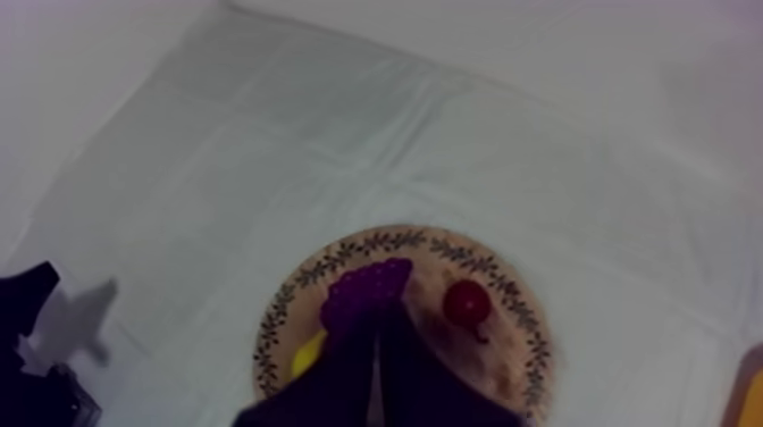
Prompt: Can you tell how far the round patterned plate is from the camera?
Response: 40.8cm.

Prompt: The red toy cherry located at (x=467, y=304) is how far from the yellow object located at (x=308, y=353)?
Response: 16.6cm.

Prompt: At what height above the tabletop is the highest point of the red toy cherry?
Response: 4.7cm.

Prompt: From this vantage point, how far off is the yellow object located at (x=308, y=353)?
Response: 42.6cm.

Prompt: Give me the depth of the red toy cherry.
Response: 40.8cm.

